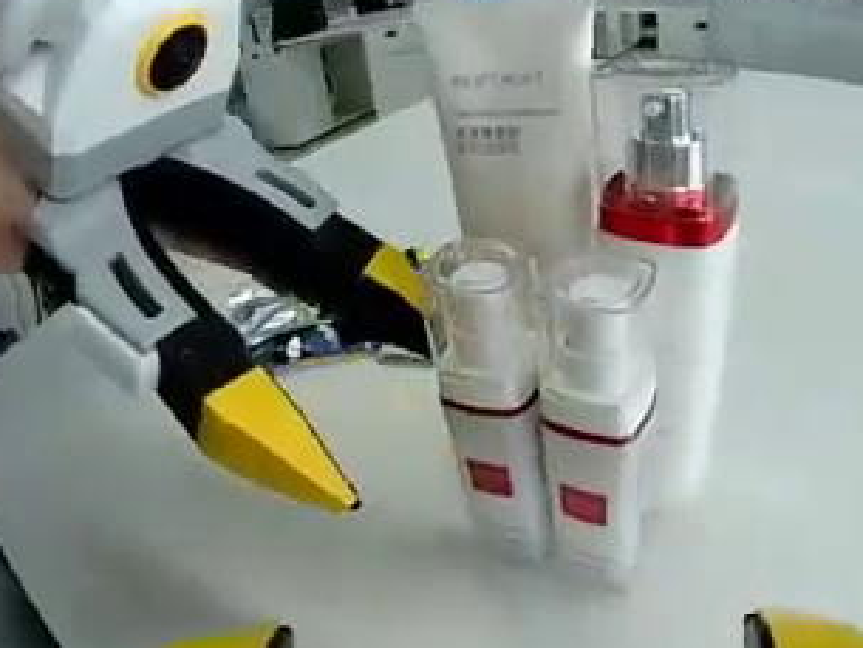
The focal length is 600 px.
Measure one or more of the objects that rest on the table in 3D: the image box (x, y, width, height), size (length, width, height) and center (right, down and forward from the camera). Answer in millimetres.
1. white squeeze tube: [540, 252, 116, 334], [29, 26, 119], [49, 43, 166] mm

